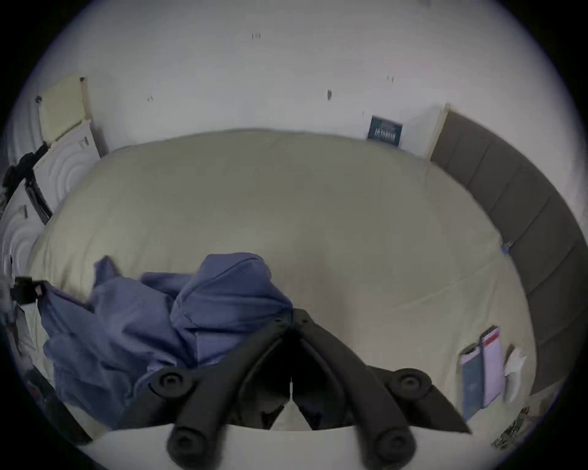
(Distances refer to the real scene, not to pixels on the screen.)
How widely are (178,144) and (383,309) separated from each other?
1.04m

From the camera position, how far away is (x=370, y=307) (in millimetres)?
226

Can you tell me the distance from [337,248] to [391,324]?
0.505 ft

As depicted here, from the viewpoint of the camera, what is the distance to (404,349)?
0.593 feet

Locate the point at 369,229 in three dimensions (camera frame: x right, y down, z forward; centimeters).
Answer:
(15.2, -1.1, 33.0)

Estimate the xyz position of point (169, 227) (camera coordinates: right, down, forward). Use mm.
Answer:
(-253, -17, 296)

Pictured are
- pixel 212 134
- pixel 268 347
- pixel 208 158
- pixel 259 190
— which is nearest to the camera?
pixel 268 347

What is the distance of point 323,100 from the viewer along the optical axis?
636 mm

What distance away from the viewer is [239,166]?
0.48 m

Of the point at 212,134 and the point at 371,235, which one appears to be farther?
the point at 212,134

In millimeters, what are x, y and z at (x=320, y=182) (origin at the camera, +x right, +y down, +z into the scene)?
(68, -139, 441)

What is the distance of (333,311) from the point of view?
222 millimetres

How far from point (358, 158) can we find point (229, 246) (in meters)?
0.58

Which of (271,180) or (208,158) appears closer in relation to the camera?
(271,180)

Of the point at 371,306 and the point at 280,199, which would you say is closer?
the point at 371,306

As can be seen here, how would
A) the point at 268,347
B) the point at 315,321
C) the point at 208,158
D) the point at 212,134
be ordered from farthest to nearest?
the point at 212,134 > the point at 208,158 > the point at 315,321 > the point at 268,347

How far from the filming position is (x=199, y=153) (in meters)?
0.57

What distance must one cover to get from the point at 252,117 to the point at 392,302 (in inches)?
35.70

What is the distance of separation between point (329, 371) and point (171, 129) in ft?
3.92

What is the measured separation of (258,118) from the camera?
712 millimetres

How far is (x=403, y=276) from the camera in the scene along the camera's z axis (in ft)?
0.85

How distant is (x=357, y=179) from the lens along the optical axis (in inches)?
18.77

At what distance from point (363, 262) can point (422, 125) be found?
2.952ft
